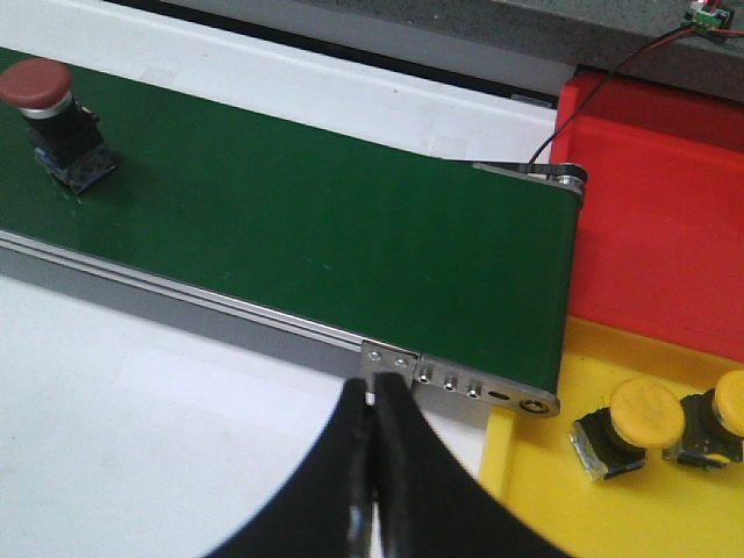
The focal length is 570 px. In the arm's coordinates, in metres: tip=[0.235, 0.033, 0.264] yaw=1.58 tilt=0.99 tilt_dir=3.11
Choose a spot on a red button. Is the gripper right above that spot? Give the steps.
Red button: at (37, 81)
Where the gripper would land: below the image
Error right in the image: about -0.178 m
Error up in the image: about 0.224 m
Image right, in the arm's axes = (cos(yaw), sin(yaw)) = (cos(1.58), sin(1.58)) = (-0.009, 1.000)
Image up, in the arm's axes = (-sin(yaw), cos(yaw)) = (-1.000, -0.009)
Move = error right * image right + error up * image up = -0.178 * (-0.009, 1.000) + 0.224 * (-1.000, -0.009) = (-0.222, -0.180) m
Target = tip + move = (0.235, 0.033) + (-0.222, -0.180) = (0.013, -0.147) m
Distance to move = sqrt((-0.222)^2 + (-0.180)^2) = 0.286 m
Lined up (within 0.02 m)? 0.286 >= 0.02, so no
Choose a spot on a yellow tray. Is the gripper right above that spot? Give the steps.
Yellow tray: at (667, 508)
Where the gripper would land: below the image
Error right in the image: about 0.187 m
Error up in the image: about 0.043 m
Image right, in the arm's axes = (cos(yaw), sin(yaw)) = (cos(1.58), sin(1.58)) = (-0.009, 1.000)
Image up, in the arm's axes = (-sin(yaw), cos(yaw)) = (-1.000, -0.009)
Move = error right * image right + error up * image up = 0.187 * (-0.009, 1.000) + 0.043 * (-1.000, -0.009) = (-0.045, 0.187) m
Target = tip + move = (0.235, 0.033) + (-0.045, 0.187) = (0.190, 0.220) m
Distance to move = sqrt((-0.045)^2 + 0.187^2) = 0.192 m
Lined up (within 0.02 m)? 0.192 >= 0.02, so no
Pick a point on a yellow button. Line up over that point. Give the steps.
Yellow button: at (646, 413)
Where the gripper would land: below the image
Error right in the image: about 0.151 m
Error up in the image: about 0.073 m
Image right, in the arm's axes = (cos(yaw), sin(yaw)) = (cos(1.58), sin(1.58)) = (-0.009, 1.000)
Image up, in the arm's axes = (-sin(yaw), cos(yaw)) = (-1.000, -0.009)
Move = error right * image right + error up * image up = 0.151 * (-0.009, 1.000) + 0.073 * (-1.000, -0.009) = (-0.074, 0.150) m
Target = tip + move = (0.235, 0.033) + (-0.074, 0.150) = (0.161, 0.183) m
Distance to move = sqrt((-0.074)^2 + 0.150^2) = 0.167 m
Lined up to begin with (within 0.02 m)? 0.167 >= 0.02, so no
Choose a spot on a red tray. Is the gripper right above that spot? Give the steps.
Red tray: at (659, 247)
Where the gripper would land: below the image
Error right in the image: about 0.236 m
Error up in the image: about 0.235 m
Image right, in the arm's axes = (cos(yaw), sin(yaw)) = (cos(1.58), sin(1.58)) = (-0.009, 1.000)
Image up, in the arm's axes = (-sin(yaw), cos(yaw)) = (-1.000, -0.009)
Move = error right * image right + error up * image up = 0.236 * (-0.009, 1.000) + 0.235 * (-1.000, -0.009) = (-0.237, 0.234) m
Target = tip + move = (0.235, 0.033) + (-0.237, 0.234) = (-0.002, 0.267) m
Distance to move = sqrt((-0.237)^2 + 0.234^2) = 0.333 m
Lined up (within 0.02 m)? 0.333 >= 0.02, so no
